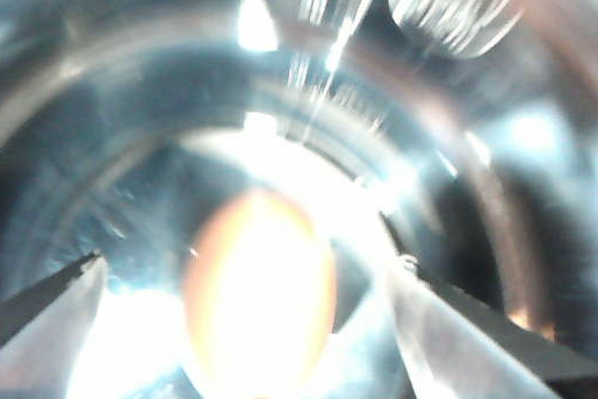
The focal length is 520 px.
How far are you from the brown-orange egg at column 259, row 294? Measure from the fingertips. Answer: 2.1 inches
